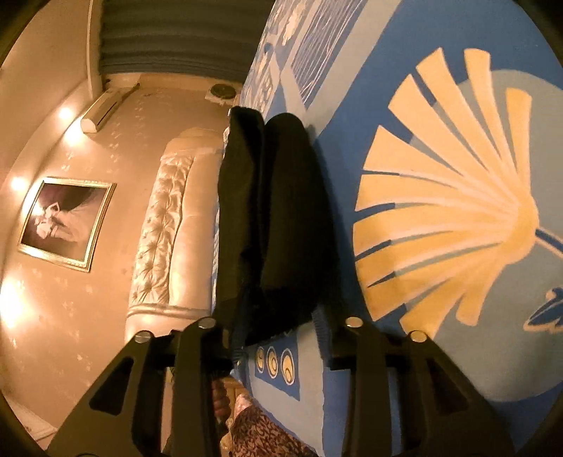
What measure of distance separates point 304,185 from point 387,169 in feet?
0.160

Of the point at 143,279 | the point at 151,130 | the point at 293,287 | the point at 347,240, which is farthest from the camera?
the point at 151,130

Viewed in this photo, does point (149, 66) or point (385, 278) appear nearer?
point (385, 278)

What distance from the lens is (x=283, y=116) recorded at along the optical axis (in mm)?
163

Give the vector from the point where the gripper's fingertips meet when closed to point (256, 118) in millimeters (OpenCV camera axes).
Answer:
(-21, -126, 32)

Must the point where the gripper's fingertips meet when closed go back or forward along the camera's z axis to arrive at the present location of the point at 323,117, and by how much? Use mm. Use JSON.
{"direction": "forward", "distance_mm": 32}

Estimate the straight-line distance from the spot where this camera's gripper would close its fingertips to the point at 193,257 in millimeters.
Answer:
1237

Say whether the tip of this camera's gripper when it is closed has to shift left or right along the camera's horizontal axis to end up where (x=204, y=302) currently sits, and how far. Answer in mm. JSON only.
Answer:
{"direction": "left", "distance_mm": 439}

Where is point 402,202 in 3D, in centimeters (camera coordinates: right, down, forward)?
(5.3, -1.1, 8.4)

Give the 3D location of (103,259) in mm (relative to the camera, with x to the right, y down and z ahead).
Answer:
(-1424, 263, 1293)

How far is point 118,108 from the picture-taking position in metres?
2.023

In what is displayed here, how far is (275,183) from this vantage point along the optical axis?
0.125 m

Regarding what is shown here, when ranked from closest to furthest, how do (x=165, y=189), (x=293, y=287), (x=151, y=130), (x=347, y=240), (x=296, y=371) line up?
(x=293, y=287) < (x=347, y=240) < (x=296, y=371) < (x=165, y=189) < (x=151, y=130)

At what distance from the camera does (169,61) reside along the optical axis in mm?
2003

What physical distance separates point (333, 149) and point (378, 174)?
54 millimetres

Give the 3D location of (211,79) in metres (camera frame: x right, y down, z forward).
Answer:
(-0.988, -2.081, 2.430)

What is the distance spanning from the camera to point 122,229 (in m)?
1.448

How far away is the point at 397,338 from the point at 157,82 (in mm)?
3708

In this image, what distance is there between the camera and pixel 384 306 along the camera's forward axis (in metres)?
0.086

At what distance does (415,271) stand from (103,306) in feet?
6.099

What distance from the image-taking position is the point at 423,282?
0.069 metres

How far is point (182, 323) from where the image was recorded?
3.414 feet

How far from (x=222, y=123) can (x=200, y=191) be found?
1.167 metres

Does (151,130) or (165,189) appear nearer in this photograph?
(165,189)

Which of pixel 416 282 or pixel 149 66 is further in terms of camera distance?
pixel 149 66

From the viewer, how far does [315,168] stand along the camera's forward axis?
5.65 inches

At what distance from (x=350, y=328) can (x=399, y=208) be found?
5.4cm
